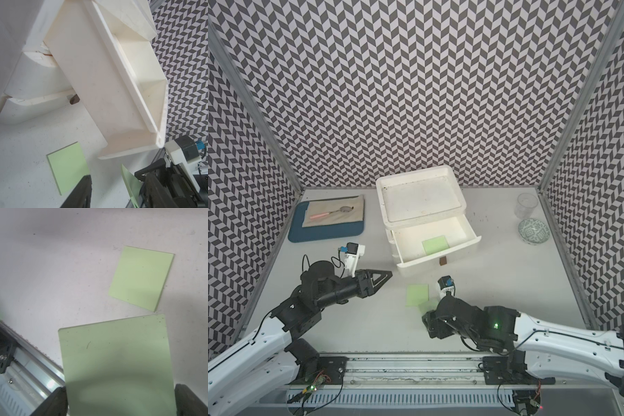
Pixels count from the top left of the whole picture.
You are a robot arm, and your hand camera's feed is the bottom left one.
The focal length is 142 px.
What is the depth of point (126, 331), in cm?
9.9
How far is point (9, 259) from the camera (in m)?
0.349
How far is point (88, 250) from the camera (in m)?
0.247
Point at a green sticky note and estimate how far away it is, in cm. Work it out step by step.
Position in the image: (116, 348)
Endpoints: (66, 385), (172, 372)
Span in pixels = sqrt((172 - 66)**2 + (385 - 372)**2) = 107 px
True span ~ 7.1 cm
Distance from the camera = focal length * true span / span in pixels = 142 * 7.1 / 107 = 9.4 cm
